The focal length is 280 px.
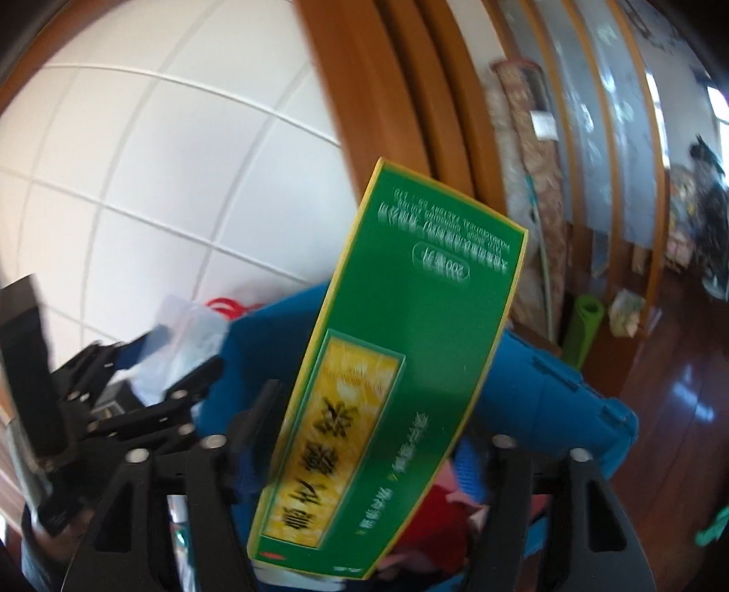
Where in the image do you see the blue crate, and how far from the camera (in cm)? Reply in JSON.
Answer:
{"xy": [560, 401], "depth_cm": 21.8}

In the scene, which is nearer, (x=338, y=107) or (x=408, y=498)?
(x=408, y=498)

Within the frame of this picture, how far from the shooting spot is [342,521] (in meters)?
0.080

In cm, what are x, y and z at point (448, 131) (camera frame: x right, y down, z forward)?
(24.8, -49.9, 63.9)

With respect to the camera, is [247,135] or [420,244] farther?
[247,135]

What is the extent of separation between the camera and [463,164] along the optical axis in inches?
27.33

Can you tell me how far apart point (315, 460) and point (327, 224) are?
79.0 centimetres

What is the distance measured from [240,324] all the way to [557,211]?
1.097 metres

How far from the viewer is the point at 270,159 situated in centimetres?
67.3

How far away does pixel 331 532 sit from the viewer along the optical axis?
0.080 m

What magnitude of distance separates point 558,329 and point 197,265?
143.2 cm

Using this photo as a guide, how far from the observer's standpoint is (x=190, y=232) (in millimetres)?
674

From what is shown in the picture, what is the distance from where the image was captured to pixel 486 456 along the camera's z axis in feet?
0.232

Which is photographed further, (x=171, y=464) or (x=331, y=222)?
(x=331, y=222)

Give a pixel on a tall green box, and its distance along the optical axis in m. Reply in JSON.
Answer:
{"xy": [396, 378], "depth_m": 0.078}

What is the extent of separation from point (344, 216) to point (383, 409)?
2.617 ft

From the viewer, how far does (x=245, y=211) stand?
71.1cm

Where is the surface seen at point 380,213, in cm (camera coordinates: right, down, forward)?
(0.6, -2.7, 7.5)

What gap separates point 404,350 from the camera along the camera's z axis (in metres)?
0.078
